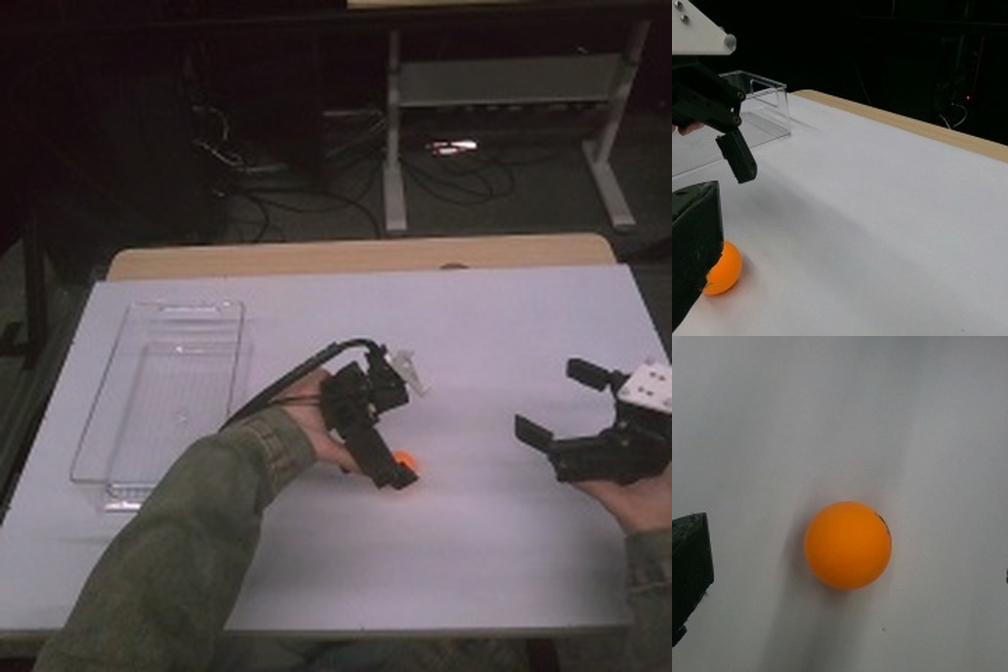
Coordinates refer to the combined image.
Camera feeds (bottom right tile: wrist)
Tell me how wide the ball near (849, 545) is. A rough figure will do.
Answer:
4 cm.
